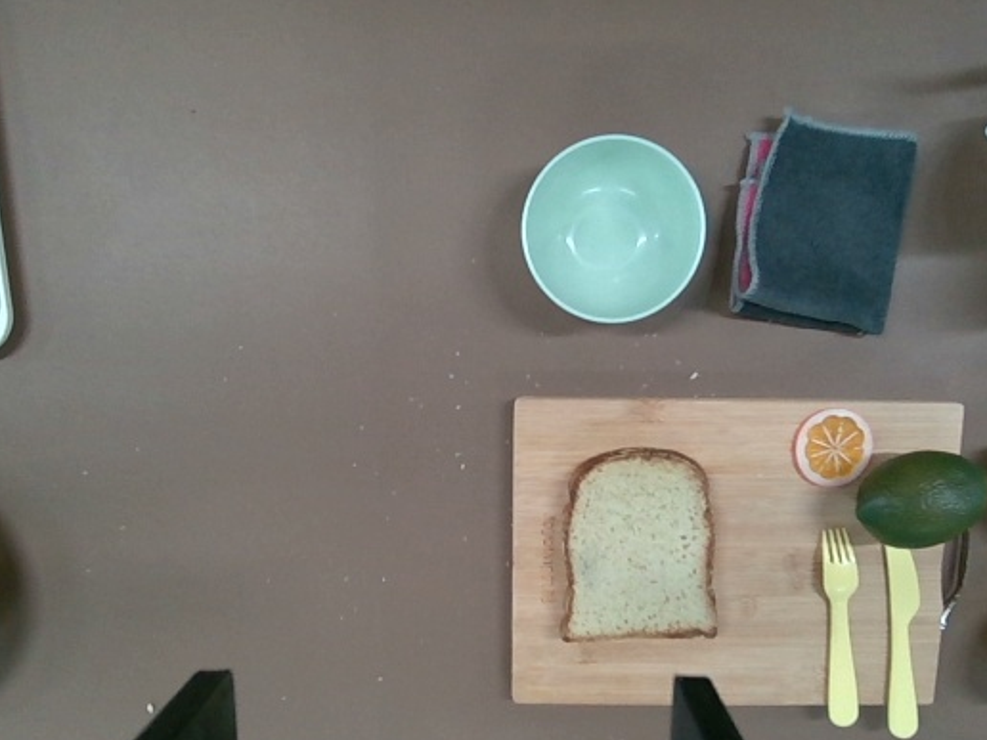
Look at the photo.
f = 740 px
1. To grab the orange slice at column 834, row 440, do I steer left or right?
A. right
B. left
A
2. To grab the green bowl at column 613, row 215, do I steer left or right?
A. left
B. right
B
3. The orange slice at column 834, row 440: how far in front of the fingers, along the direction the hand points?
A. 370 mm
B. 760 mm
A
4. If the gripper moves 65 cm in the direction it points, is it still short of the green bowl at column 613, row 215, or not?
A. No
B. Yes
A
